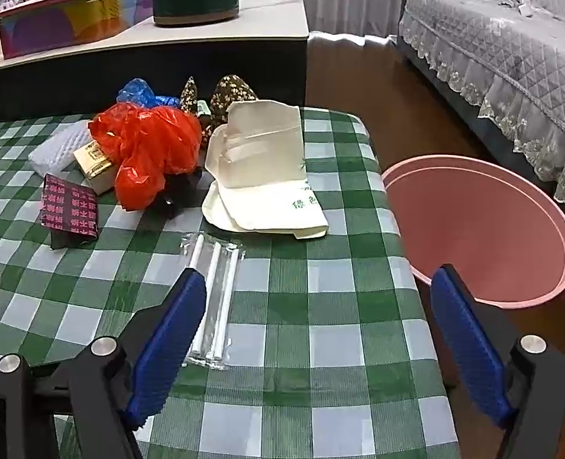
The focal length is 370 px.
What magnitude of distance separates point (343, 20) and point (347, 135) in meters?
1.922

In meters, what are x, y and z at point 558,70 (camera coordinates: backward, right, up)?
(-0.517, 0.549, 0.302)

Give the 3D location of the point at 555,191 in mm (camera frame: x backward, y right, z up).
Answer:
(-604, 569, 63)

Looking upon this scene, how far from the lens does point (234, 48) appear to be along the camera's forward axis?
41.2cm

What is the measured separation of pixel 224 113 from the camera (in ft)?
1.045

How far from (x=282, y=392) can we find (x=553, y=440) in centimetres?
17.0

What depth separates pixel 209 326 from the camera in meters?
0.227

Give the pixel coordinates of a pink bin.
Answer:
[478, 232]

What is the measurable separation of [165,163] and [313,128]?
21.1 centimetres

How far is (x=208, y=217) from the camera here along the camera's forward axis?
29.2cm

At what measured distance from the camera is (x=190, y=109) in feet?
1.155

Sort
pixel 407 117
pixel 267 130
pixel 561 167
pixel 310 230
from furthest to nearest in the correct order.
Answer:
1. pixel 407 117
2. pixel 561 167
3. pixel 267 130
4. pixel 310 230

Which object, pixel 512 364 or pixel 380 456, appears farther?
pixel 380 456

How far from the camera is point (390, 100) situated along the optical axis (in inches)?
49.65

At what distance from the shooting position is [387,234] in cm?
28.7

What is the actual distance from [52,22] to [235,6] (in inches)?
11.65

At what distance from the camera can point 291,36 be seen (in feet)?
1.322

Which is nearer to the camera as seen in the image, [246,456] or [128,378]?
[128,378]
